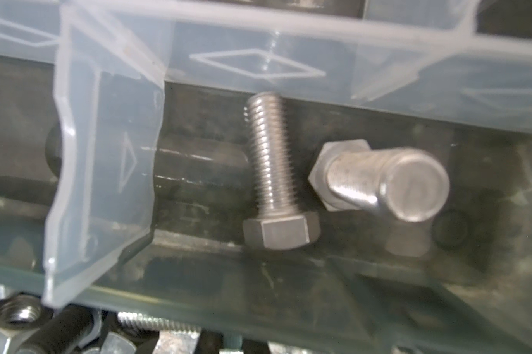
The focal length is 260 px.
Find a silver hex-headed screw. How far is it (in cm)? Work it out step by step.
Pixel: (285, 228)
Endpoints: (263, 92), (284, 249)
Size in the image = √((284 − 263)² + (249 − 92)²) = 158 px
True size ≈ 5.1 cm
Distance from the camera = focal length × true size / size in the image = 260 × 5.1 / 158 = 8.4 cm
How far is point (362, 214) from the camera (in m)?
0.106
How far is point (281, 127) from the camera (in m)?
0.092
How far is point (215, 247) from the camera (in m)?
0.113
